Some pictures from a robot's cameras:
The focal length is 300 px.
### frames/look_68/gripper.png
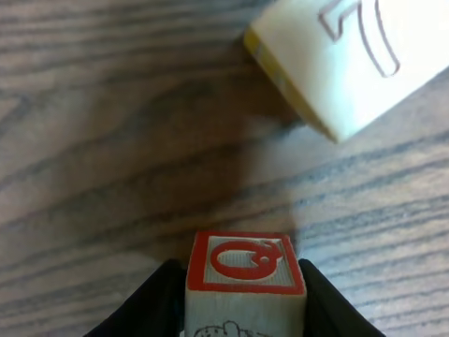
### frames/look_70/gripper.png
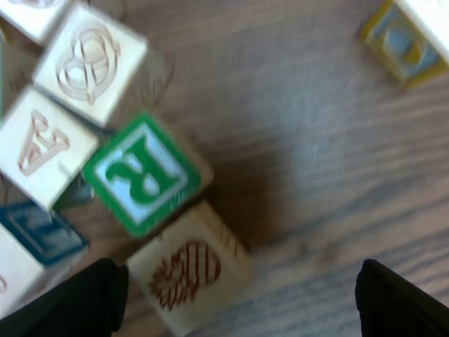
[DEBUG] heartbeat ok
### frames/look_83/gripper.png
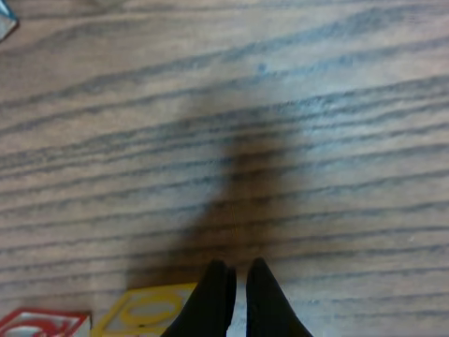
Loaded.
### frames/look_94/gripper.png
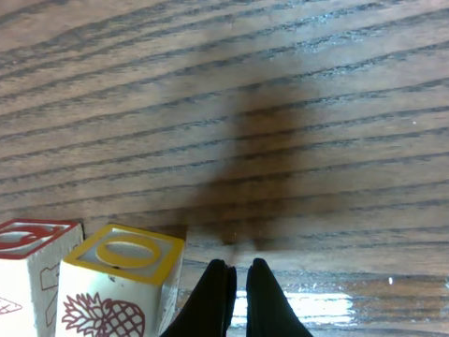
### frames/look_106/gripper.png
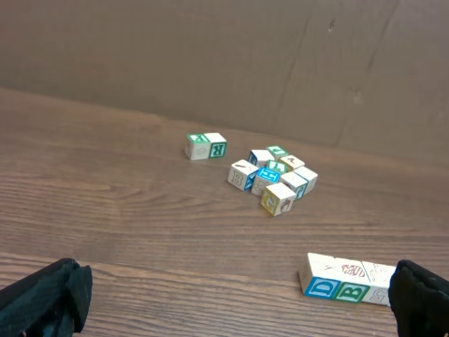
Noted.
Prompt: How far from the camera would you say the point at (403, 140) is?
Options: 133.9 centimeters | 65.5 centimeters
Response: 65.5 centimeters

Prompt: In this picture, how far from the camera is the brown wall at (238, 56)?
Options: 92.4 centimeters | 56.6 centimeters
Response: 56.6 centimeters

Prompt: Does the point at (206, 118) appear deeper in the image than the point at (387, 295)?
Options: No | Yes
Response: Yes

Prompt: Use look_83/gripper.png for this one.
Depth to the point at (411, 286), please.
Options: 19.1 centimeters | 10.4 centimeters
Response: 10.4 centimeters

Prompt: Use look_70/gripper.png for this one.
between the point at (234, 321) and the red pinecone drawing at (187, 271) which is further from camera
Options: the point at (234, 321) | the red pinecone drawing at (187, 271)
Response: the point at (234, 321)

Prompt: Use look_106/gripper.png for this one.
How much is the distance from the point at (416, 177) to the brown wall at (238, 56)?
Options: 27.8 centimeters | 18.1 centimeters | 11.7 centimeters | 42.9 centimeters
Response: 42.9 centimeters

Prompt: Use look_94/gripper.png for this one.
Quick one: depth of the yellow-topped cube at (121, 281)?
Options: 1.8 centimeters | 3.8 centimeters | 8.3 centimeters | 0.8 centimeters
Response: 8.3 centimeters

